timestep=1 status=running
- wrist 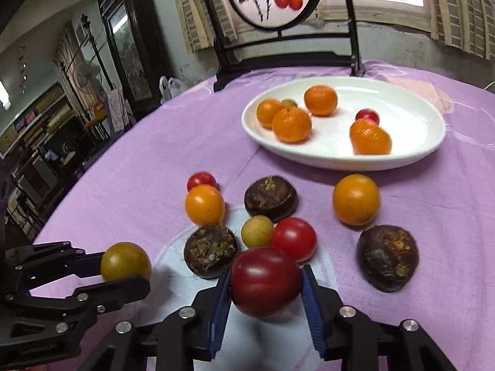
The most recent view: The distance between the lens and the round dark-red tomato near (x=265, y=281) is 10.0 centimeters.
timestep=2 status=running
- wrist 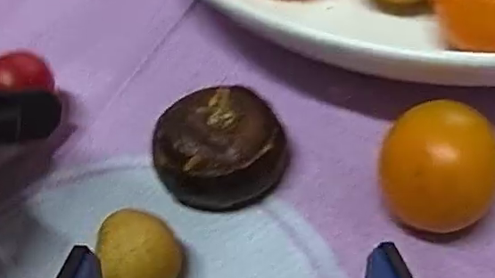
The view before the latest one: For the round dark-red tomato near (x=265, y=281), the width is 3.7 centimeters.
